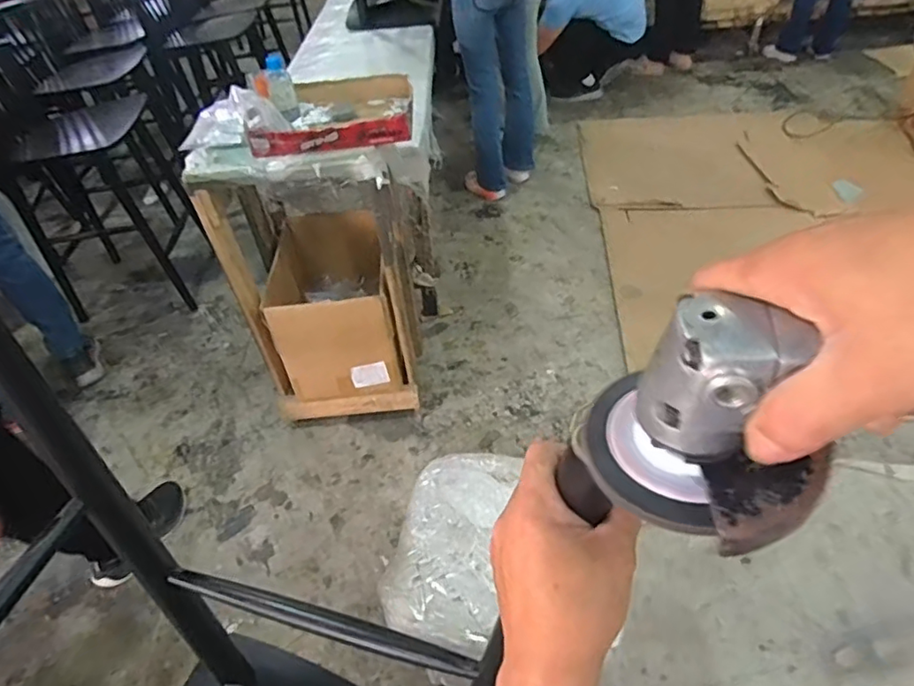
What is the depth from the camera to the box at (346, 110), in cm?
129.5
